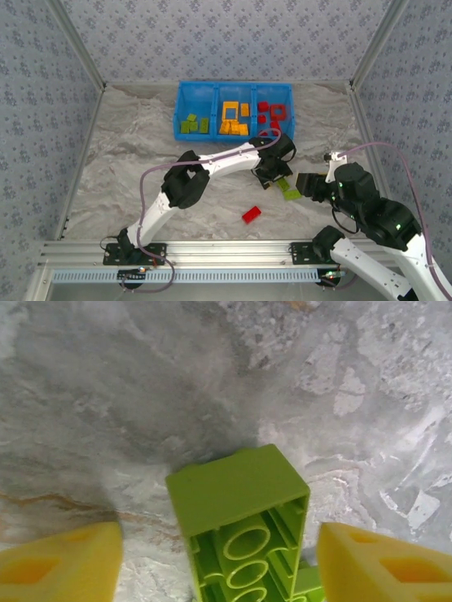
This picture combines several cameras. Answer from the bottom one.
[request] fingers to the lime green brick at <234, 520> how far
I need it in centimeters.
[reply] Around 2.4 cm, I'd say.
